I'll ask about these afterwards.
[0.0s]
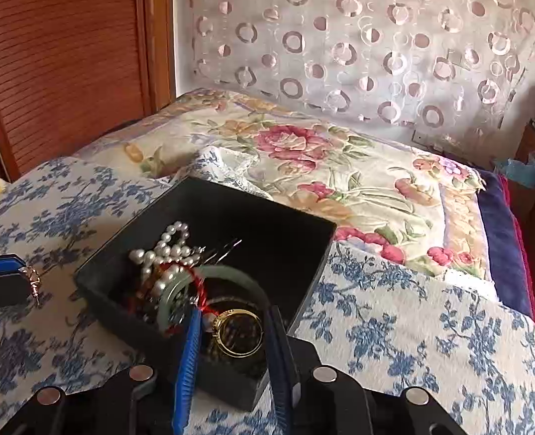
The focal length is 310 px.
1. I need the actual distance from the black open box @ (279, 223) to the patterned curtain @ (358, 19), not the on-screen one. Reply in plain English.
The actual distance between the black open box @ (279, 223) and the patterned curtain @ (358, 19) is close to 1.853 meters.
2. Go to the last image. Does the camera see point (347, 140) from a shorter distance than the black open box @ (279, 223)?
No
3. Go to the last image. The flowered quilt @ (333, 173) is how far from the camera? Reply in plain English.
From the lens, the flowered quilt @ (333, 173) is about 0.960 meters away.
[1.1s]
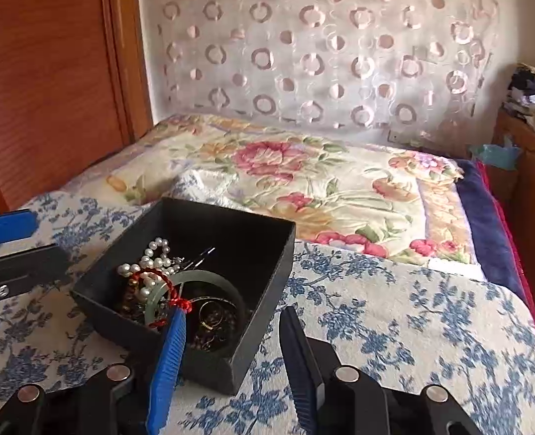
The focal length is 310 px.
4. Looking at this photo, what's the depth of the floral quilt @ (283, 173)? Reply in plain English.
The floral quilt @ (283, 173) sits 1.049 meters from the camera.
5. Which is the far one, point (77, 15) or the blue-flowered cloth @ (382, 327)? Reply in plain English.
Of point (77, 15) and the blue-flowered cloth @ (382, 327), the one with the larger depth is point (77, 15).
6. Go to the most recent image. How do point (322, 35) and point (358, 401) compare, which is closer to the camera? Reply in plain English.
The nearer to the camera, of point (322, 35) and point (358, 401), is point (358, 401).
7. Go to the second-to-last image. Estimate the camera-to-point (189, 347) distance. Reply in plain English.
The depth of point (189, 347) is 0.089 meters.
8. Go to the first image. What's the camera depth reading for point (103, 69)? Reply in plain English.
In camera coordinates, point (103, 69) has a depth of 0.940 meters.
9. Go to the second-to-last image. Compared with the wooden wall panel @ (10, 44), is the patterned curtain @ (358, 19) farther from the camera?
Yes
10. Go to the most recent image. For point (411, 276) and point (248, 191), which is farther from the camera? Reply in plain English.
Checking point (411, 276) against point (248, 191), the farther from the camera turns out to be point (248, 191).
